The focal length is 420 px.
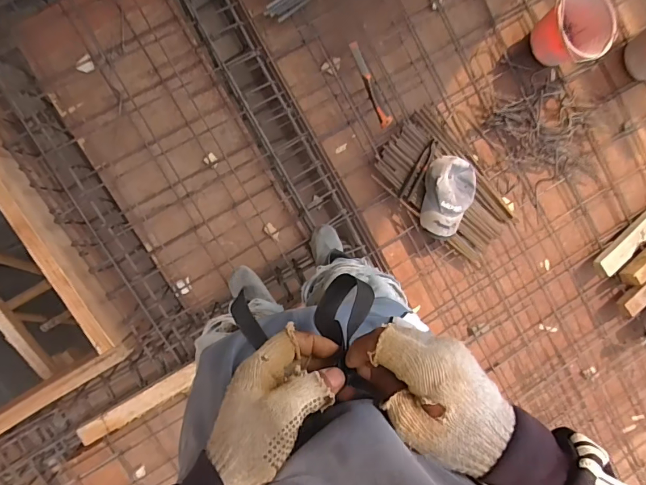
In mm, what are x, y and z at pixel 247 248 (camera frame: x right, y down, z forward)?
(-259, 21, 1441)

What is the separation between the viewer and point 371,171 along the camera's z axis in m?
1.50

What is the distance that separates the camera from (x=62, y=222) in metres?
1.35

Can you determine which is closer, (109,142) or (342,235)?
(109,142)

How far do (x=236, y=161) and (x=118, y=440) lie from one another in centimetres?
102.6

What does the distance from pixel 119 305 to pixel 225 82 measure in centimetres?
84.7

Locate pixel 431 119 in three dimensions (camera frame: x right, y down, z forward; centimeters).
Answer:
(39.9, -45.4, 154.4)

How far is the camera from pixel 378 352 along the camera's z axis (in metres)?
0.31

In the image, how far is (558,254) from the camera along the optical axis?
1662 mm

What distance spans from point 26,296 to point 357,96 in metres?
2.16

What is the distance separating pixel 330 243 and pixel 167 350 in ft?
2.19

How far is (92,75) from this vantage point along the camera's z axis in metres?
1.38

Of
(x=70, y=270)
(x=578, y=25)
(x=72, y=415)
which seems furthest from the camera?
(x=578, y=25)

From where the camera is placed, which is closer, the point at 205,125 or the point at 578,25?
the point at 205,125

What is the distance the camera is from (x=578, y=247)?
1681 mm

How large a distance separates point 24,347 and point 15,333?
6.3 centimetres

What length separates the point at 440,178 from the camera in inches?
55.96

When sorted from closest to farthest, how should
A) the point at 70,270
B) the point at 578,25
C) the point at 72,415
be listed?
the point at 70,270, the point at 72,415, the point at 578,25

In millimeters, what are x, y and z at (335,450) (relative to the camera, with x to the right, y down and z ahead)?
(8, 142, 286)

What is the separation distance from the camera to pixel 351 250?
1.52 metres

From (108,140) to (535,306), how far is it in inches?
66.54

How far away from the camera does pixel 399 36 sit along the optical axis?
60.50 inches
